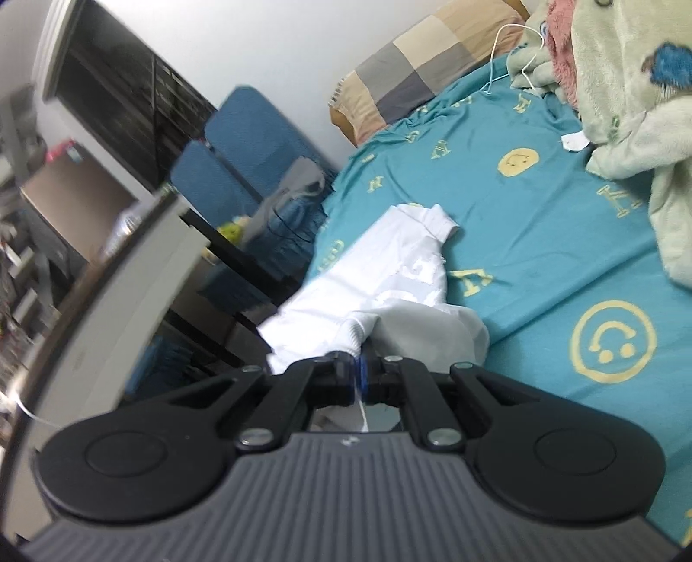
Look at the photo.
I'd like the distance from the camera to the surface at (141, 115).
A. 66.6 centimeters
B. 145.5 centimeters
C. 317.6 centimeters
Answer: B
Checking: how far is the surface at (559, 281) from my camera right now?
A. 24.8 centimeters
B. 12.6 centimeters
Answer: A
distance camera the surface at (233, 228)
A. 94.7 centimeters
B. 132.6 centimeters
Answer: B
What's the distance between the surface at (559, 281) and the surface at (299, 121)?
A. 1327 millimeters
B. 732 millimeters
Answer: A
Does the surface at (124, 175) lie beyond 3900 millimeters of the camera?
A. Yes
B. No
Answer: B
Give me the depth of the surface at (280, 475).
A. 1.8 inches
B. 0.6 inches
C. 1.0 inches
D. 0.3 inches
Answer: A
